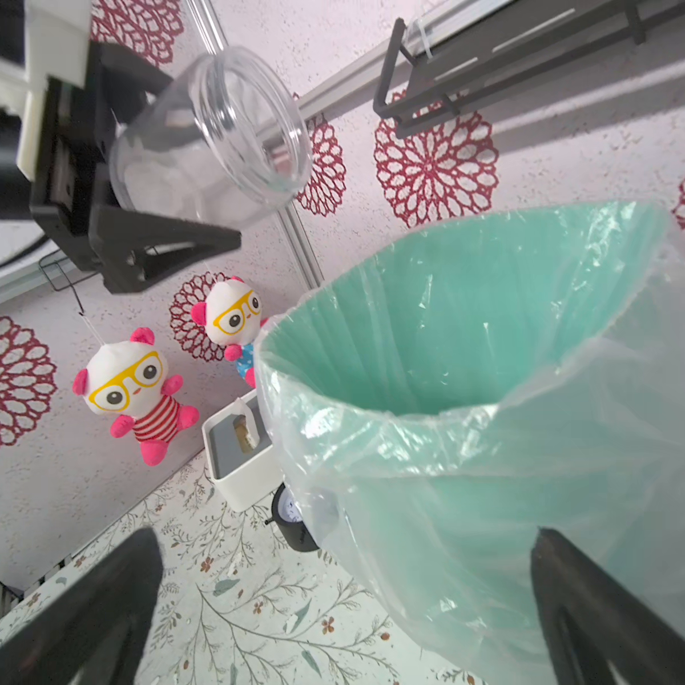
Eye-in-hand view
Looking at the frame, which way is the jar from the bin liner, up or down?
up

The bin liner stays where it is. Does the jar need to be moved left or right to reach it?
right

which direction in depth does the jar travel to get to the bin liner: farther from the camera or closer to it?
closer

Estimate the width of the jar: is it above 6 cm?
yes

